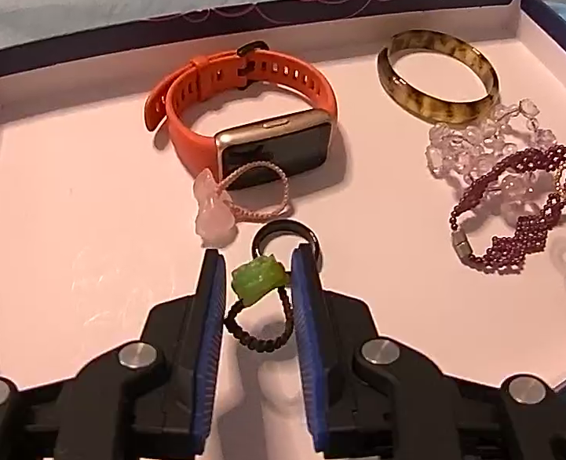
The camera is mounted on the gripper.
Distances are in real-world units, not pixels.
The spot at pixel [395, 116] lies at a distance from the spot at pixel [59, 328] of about 15.8 centimeters.
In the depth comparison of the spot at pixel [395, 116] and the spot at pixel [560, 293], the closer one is the spot at pixel [560, 293].
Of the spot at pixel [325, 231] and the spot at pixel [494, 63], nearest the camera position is the spot at pixel [325, 231].
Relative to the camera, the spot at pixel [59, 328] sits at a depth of 14.0 centimeters.
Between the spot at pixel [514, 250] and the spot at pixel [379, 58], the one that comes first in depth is the spot at pixel [514, 250].
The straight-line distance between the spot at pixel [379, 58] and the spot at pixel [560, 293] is 13.4 centimeters.
